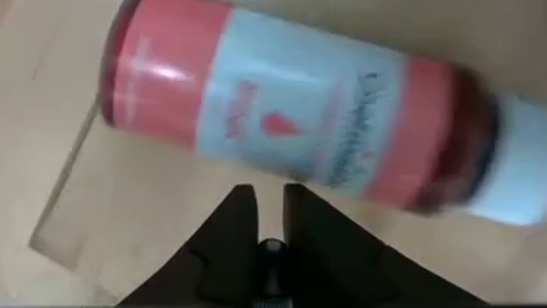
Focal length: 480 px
From the viewpoint of this photo, the point at column 30, row 104 is 132 mm away.
From the viewpoint of this photo, the point at column 157, row 19 is 94 mm away.
From the viewpoint of this photo, the point at column 90, row 115 is 132 mm away.
From the viewpoint of this photo, the point at column 81, row 211 is 140 mm away.
